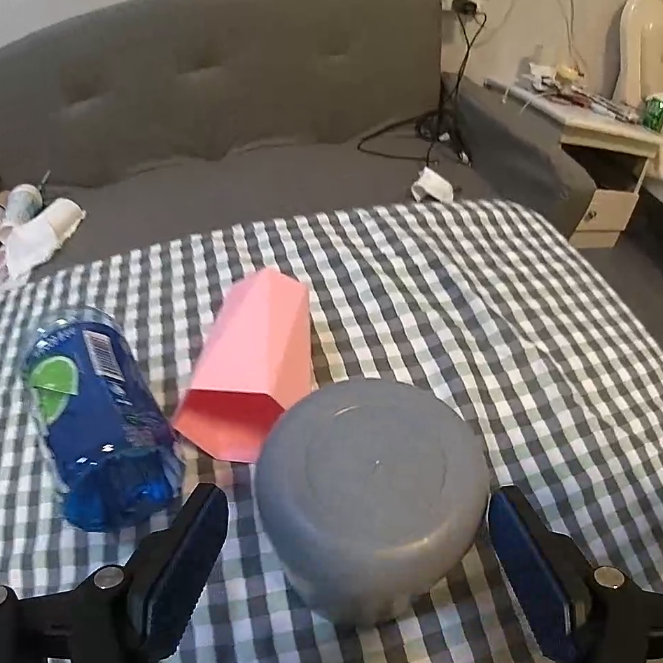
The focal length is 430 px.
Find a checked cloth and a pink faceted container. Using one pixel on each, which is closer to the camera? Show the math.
Checked cloth: at (549, 348), depth ≈ 28.5 cm
Pink faceted container: at (255, 369), depth ≈ 18.4 cm
Comparison: 18.4 < 28.5
Closer: pink faceted container
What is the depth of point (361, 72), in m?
0.849
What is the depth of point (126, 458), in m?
0.157
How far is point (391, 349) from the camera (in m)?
0.273
